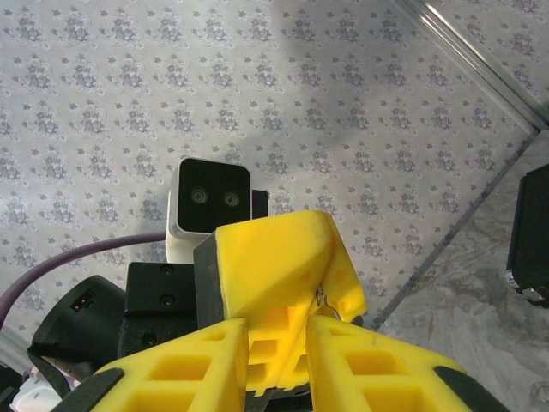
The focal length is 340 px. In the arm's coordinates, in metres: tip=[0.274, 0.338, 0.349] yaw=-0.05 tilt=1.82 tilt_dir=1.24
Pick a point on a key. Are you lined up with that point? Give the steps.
Key: pixel (322, 297)
Going straight down, the gripper lands at: (279, 333)
Gap right in the image ≈ 0.014 m
Gap up in the image ≈ 0.009 m
Image right, in the arm's axes = (cos(yaw), sin(yaw)) = (cos(-0.05), sin(-0.05)) = (0.999, -0.050)
Image up, in the arm's axes = (-sin(yaw), cos(yaw)) = (0.050, 0.999)
Move = gap right * image right + gap up * image up = 0.014 * (0.999, -0.050) + 0.009 * (0.050, 0.999) = (0.014, 0.008) m
Target = tip + move = (0.274, 0.338) + (0.014, 0.008) = (0.288, 0.346) m
Length of the move = sqrt(0.014^2 + 0.008^2) = 0.016 m
Lined up (within 0.02 m)? 0.016 < 0.02, so yes
